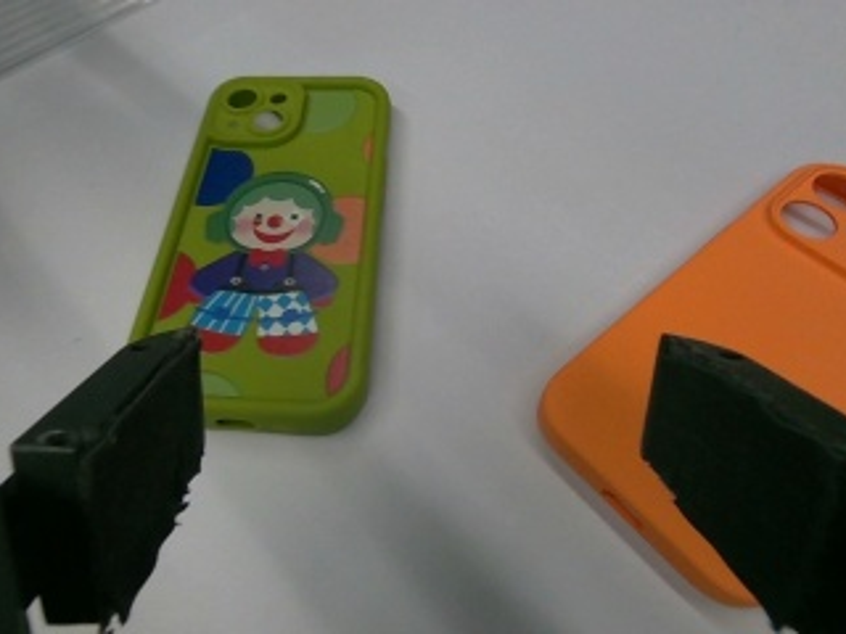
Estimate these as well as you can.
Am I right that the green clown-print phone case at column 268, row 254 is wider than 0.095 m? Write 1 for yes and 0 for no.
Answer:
0
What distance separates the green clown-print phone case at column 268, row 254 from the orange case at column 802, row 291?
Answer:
About 0.169 m
